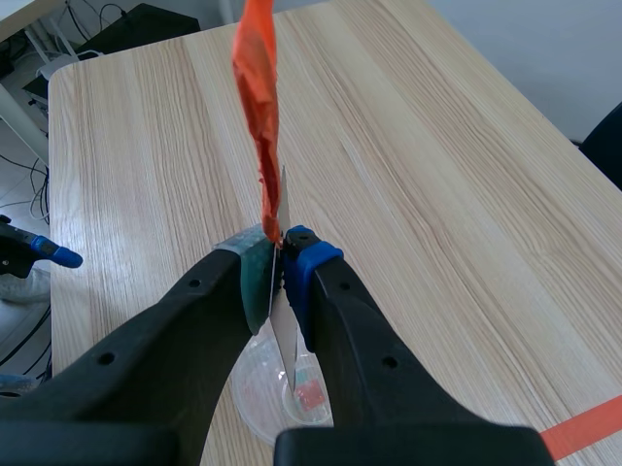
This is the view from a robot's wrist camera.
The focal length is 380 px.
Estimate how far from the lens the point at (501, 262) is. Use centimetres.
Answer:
38.2
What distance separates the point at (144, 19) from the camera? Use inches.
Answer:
41.8
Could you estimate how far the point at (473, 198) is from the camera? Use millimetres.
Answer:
423
